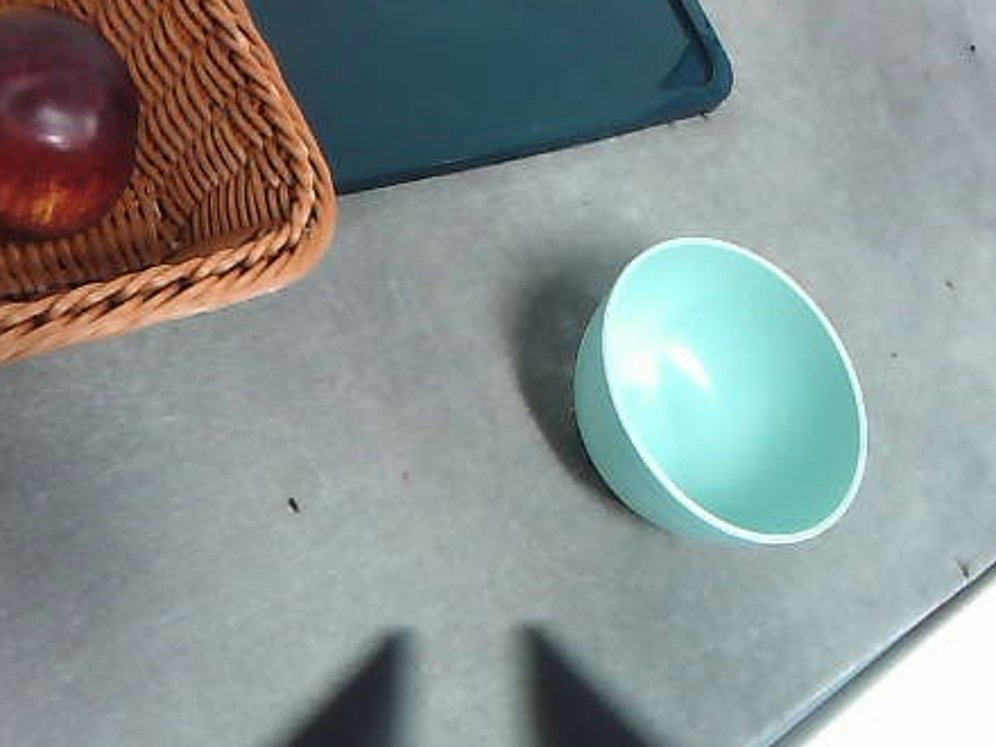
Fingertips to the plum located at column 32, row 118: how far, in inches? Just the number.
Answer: 8.7
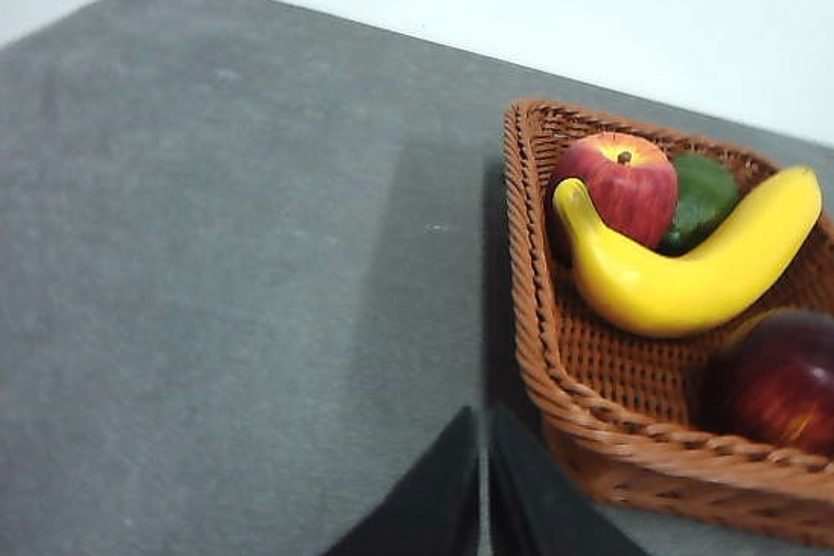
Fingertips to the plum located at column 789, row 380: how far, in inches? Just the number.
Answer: 7.2
